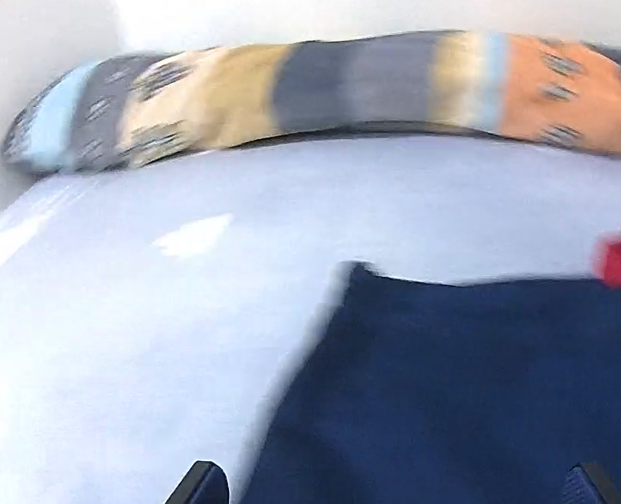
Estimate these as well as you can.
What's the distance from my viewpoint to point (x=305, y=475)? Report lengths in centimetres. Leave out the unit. 21.2
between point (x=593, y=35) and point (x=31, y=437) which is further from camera point (x=593, y=35)
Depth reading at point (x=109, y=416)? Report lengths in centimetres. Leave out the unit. 29.1
